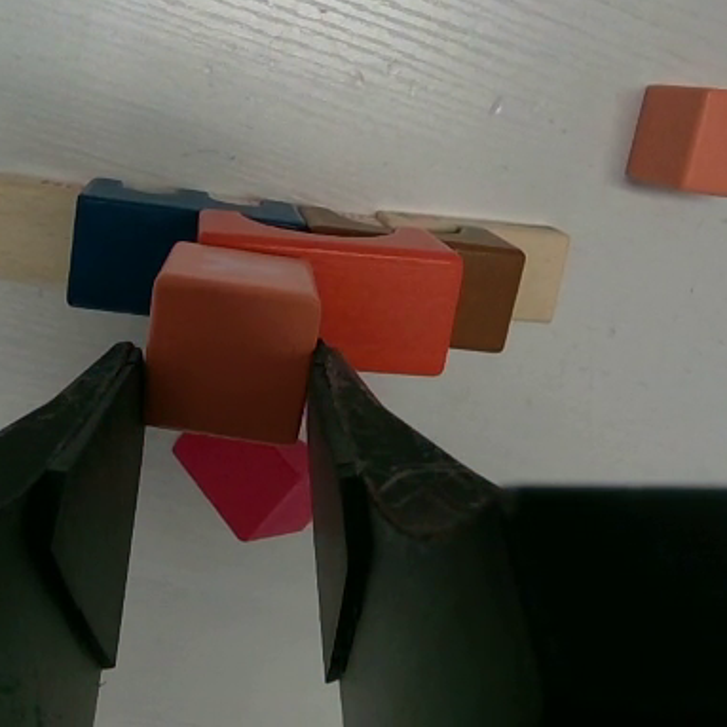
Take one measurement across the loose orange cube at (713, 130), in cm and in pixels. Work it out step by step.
Physical span ≈ 2.9 cm
Endpoints: (706, 194), (718, 90)
Apparent span = √((718 - 706)² + (194 - 90)²) = 105 px
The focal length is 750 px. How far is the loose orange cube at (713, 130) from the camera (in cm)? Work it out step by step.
Depth = focal length × physical span / apparent span = 750 × 2.9 / 105 = 20.7 cm
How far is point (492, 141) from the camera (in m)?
0.235
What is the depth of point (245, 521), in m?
0.236
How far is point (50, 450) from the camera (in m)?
0.090
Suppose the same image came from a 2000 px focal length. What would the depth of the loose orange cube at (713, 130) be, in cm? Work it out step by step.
Depth = focal length × physical span / apparent span = 2000 × 2.9 / 105 = 55.2 cm
